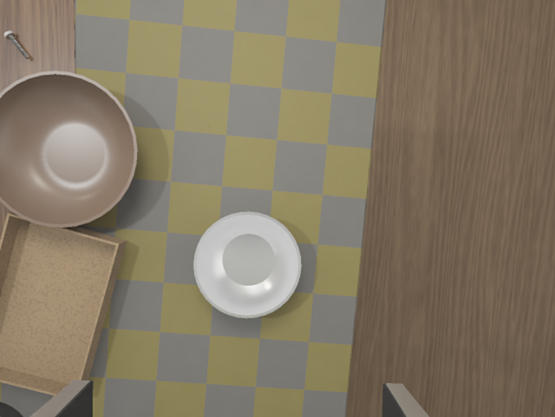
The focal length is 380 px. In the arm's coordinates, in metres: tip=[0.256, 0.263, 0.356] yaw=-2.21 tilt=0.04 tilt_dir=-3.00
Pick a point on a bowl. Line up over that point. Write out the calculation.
Bowl: pixel (247, 264)
Going straight down, the gripper lands at: (252, 262)
Gap right in the picture ≈ -0.006 m
Gap up in the picture ≈ -0.002 m
Picture right, in the arm's axes = (cos(yaw), sin(yaw)) = (cos(-2.21), sin(-2.21)) = (-0.597, -0.803)
Picture up, in the arm's axes = (-sin(yaw), cos(yaw)) = (0.803, -0.597)
Move = gap right × picture right + gap up × picture up = -0.006 × (-0.597, -0.803) + (-0.002) × (0.803, -0.597) = (0.002, 0.006) m
Target = tip + move = (0.256, 0.263) + (0.002, 0.006) = (0.258, 0.269) m
Distance to move = √(0.002² + 0.006²) = 0.006 m
Lined up before the move (within 0.02 m)? 0.006 < 0.02, so yes
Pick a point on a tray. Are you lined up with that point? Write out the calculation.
Tray: pixel (53, 301)
Going straight down, the gripper lands at: (252, 262)
Gap right in the picture ≈ -0.216 m
Gap up in the picture ≈ -0.046 m
Picture right, in the arm's axes = (cos(yaw), sin(yaw)) = (cos(-2.21), sin(-2.21)) = (-0.597, -0.803)
Picture up, in the arm's axes = (-sin(yaw), cos(yaw)) = (0.803, -0.597)
Move = gap right × picture right + gap up × picture up = -0.216 × (-0.597, -0.803) + (-0.046) × (0.803, -0.597) = (0.092, 0.201) m
Target = tip + move = (0.256, 0.263) + (0.092, 0.201) = (0.348, 0.464) m
Distance to move = √(0.092² + 0.201²) = 0.221 m
Lined up (within 0.02 m)? 0.221 ≥ 0.02, so no
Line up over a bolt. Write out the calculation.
Bolt: pixel (10, 36)
Going straight down, the gripper lands at: (252, 262)
Gap right in the picture ≈ -0.255 m
Gap up in the picture ≈ 0.234 m
Picture right, in the arm's axes = (cos(yaw), sin(yaw)) = (cos(-2.21), sin(-2.21)) = (-0.597, -0.803)
Picture up, in the arm's axes = (-sin(yaw), cos(yaw)) = (0.803, -0.597)
Move = gap right × picture right + gap up × picture up = -0.255 × (-0.597, -0.803) + 0.234 × (0.803, -0.597) = (0.340, 0.065) m
Target = tip + move = (0.256, 0.263) + (0.340, 0.065) = (0.596, 0.328) m
Distance to move = √(0.340² + 0.065²) = 0.346 m
Lined up before the move (within 0.02 m)? 0.346 ≥ 0.02, so no
